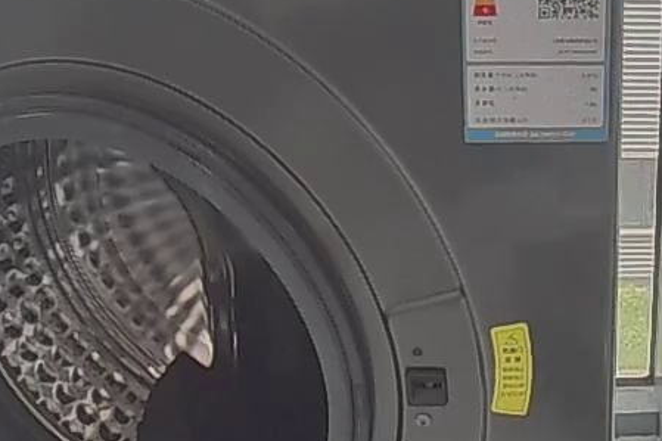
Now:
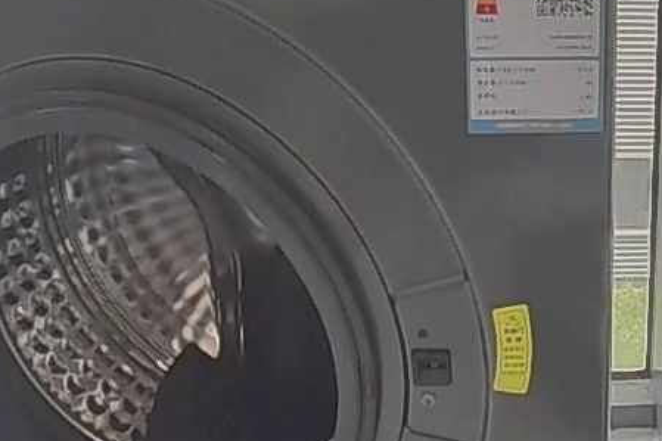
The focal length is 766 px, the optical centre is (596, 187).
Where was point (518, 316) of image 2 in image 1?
[517, 336]
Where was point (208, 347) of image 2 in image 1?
[201, 355]
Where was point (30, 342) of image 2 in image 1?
[17, 351]
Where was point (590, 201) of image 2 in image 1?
[594, 210]
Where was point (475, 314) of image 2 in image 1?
[472, 334]
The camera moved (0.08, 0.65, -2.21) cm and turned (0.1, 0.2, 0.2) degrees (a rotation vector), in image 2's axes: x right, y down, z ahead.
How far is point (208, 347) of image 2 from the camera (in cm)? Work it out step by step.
Same point in image 1: (201, 355)
Lens distortion: too large to triangulate
Estimated depth ≈ 68.9 cm
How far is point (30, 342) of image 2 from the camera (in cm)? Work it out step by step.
Same point in image 1: (17, 351)
Lens distortion: too large to triangulate
Estimated depth ≈ 50.3 cm
